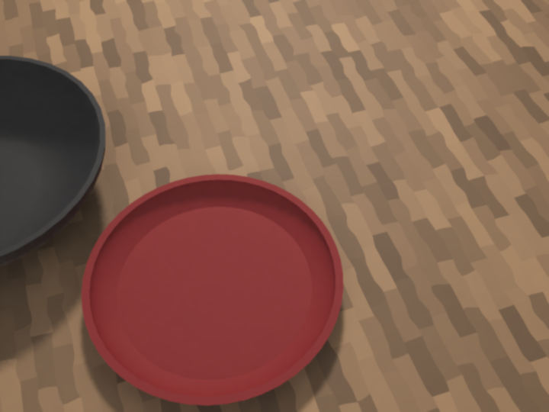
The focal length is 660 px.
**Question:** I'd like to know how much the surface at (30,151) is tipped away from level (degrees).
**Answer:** 1°

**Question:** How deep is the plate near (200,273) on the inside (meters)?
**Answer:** 0.010 m

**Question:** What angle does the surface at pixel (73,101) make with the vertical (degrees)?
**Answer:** 29°

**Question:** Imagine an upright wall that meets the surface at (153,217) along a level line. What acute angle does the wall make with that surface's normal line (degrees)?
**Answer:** 31°

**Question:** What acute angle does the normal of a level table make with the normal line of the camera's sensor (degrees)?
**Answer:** 35°

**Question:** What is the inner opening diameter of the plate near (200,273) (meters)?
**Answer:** 0.125 m

